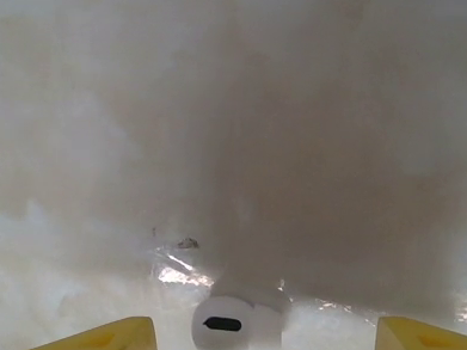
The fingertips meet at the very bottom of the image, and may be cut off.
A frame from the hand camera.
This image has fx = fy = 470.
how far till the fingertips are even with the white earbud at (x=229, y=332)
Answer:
approximately 13 mm
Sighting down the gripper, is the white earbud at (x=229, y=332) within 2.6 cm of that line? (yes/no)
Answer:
yes
